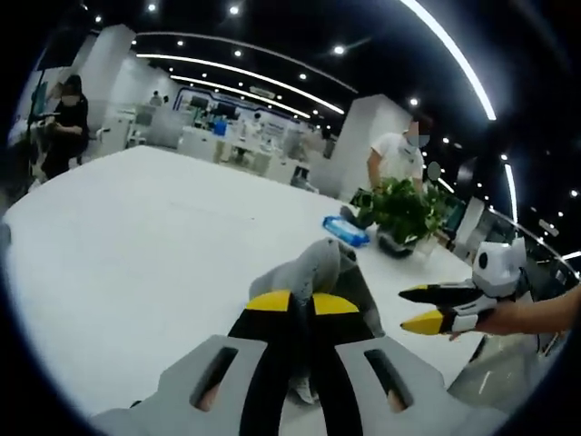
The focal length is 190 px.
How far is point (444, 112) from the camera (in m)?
2.65
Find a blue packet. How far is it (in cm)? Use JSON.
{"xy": [351, 235], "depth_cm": 64.1}
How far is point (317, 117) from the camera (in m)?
5.33
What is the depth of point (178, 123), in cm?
179.8
